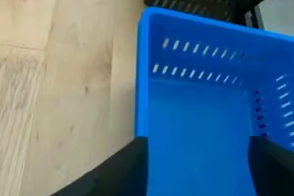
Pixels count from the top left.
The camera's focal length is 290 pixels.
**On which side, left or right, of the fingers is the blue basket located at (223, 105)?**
right

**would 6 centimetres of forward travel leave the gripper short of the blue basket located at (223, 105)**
Yes.

